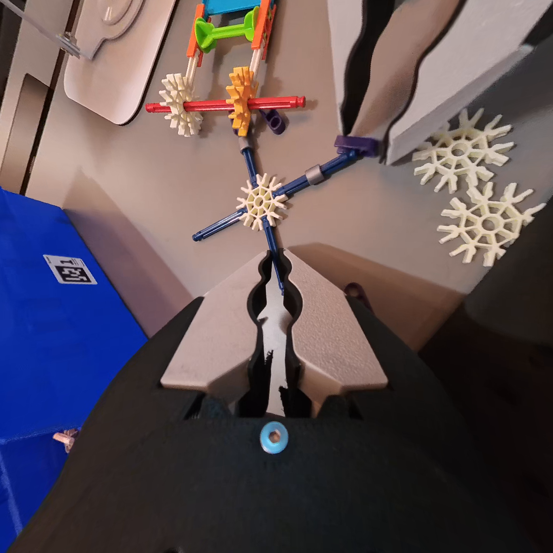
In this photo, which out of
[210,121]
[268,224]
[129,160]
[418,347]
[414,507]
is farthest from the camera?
[129,160]

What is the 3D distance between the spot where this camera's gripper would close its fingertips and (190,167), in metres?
0.12

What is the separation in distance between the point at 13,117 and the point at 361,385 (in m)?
0.60

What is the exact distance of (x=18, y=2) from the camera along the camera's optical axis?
0.81 m

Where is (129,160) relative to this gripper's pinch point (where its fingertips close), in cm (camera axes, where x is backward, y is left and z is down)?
(-8.1, 14.8, -10.1)

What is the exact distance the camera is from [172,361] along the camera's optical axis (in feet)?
0.23

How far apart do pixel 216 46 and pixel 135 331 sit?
248 millimetres

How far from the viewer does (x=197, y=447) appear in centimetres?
4.8

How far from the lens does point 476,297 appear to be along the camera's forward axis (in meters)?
0.10

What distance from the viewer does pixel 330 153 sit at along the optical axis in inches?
5.67

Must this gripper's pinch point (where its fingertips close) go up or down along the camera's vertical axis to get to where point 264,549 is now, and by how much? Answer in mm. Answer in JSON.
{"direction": "down", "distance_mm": 58}

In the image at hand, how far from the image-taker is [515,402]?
0.09 meters

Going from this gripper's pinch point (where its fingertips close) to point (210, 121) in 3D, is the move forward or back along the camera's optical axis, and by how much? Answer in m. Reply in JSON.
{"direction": "forward", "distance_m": 0.036}

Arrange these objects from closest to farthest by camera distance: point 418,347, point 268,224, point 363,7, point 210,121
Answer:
point 363,7 → point 418,347 → point 268,224 → point 210,121

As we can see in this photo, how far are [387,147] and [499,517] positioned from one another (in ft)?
0.42

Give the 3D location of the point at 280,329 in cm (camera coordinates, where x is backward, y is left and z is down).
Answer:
(-15.7, -0.2, 3.6)

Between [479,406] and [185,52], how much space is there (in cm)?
31.4

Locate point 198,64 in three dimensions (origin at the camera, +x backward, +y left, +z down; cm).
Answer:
(-17.6, 5.9, -16.1)

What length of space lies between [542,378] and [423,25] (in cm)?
17.6

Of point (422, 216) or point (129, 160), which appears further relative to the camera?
point (129, 160)

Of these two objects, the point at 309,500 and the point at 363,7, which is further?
the point at 363,7

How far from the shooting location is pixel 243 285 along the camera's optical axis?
10.1 centimetres

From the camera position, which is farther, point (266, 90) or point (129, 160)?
point (129, 160)

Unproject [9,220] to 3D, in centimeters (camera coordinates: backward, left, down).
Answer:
(-21.5, 24.8, -5.2)

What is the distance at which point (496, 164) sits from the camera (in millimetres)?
109

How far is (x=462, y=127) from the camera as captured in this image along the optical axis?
11.2 centimetres

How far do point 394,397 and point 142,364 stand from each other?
0.07 metres
